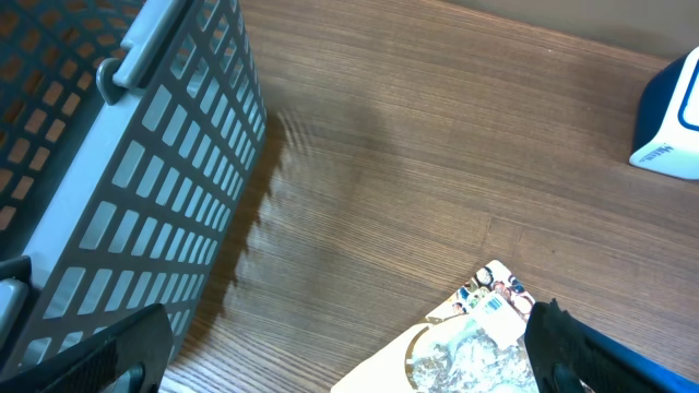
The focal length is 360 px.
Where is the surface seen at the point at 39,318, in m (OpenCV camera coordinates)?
(-0.136, 0.053, 0.153)

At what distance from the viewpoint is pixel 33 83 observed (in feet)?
1.221

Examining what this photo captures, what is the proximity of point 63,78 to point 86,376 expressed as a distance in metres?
0.470

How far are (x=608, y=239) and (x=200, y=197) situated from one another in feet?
1.452

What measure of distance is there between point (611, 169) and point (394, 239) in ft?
0.919

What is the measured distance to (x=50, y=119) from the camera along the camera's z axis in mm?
402

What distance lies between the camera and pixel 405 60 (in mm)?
480

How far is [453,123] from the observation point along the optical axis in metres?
0.453

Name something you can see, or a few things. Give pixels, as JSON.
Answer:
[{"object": "grey mesh basket", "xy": [164, 142]}]

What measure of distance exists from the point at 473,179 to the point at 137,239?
0.358 m

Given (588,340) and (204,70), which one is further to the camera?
(204,70)

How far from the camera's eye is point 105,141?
0.520ft

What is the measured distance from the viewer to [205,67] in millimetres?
240

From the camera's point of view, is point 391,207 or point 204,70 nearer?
point 204,70

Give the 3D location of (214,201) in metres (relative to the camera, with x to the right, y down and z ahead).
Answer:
(-0.125, 0.004, 0.326)

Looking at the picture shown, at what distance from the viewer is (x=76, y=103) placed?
44.2 cm

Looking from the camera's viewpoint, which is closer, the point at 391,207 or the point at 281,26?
the point at 391,207

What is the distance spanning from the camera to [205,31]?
22.6cm
